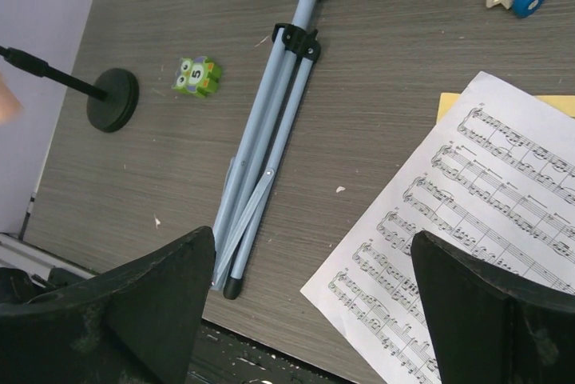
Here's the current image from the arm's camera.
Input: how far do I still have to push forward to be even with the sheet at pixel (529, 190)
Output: Close to 12.1 cm.
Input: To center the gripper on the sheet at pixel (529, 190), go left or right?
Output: Right!
